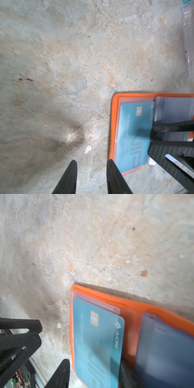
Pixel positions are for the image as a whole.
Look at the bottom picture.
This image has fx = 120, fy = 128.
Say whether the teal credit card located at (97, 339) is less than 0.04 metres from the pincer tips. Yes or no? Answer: yes
